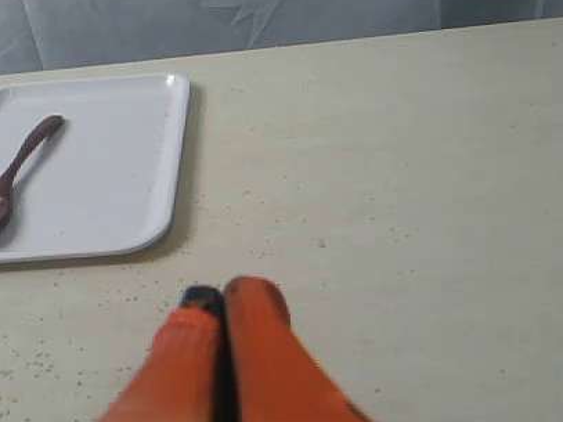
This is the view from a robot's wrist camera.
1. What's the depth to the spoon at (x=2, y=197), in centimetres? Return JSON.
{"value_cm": 46.3}
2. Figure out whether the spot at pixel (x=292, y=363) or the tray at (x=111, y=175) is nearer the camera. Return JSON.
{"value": "spot at pixel (x=292, y=363)"}
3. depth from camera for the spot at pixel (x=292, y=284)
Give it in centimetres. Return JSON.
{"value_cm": 39.9}
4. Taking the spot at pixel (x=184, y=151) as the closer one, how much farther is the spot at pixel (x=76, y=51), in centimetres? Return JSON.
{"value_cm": 25.8}
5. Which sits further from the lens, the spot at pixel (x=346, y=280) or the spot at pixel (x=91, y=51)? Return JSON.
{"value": "spot at pixel (x=91, y=51)"}
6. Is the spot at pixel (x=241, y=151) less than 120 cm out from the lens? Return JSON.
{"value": true}
